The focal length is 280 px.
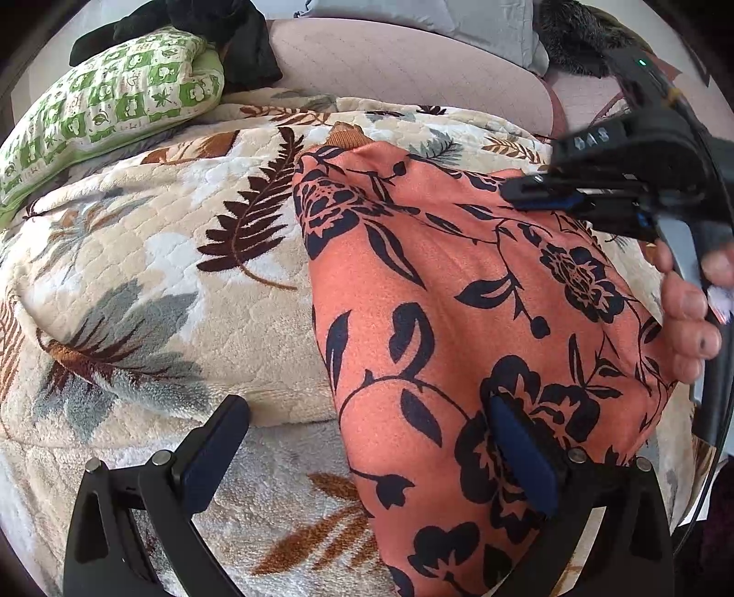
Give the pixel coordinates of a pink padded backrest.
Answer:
(404, 64)

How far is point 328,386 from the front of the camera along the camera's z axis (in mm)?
126

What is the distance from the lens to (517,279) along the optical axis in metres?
0.122

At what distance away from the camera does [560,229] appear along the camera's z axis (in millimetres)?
172

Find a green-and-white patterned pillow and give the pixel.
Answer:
[114,101]

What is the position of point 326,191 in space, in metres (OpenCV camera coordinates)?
(-0.021, -0.067, 0.141)

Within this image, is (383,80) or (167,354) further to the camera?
(383,80)

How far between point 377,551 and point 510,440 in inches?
2.81

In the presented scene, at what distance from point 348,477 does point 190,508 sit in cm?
6.8

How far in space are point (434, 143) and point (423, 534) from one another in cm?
39.1

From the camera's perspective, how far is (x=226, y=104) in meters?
0.311

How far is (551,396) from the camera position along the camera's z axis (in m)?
0.098

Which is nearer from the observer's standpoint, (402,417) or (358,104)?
(402,417)

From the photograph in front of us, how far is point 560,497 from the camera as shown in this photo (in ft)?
0.165

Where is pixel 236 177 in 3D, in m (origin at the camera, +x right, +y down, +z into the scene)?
(-0.119, -0.127, 0.218)

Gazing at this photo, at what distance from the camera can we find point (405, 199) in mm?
174

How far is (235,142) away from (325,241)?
241 millimetres

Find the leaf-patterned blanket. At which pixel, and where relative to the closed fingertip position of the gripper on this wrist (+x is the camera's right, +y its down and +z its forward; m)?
(160, 256), offset (-0.147, -0.077, 0.030)

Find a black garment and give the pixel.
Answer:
(220,27)

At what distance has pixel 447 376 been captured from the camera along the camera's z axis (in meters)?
0.089

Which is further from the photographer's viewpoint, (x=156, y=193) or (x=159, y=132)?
(x=159, y=132)

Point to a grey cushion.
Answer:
(436, 18)
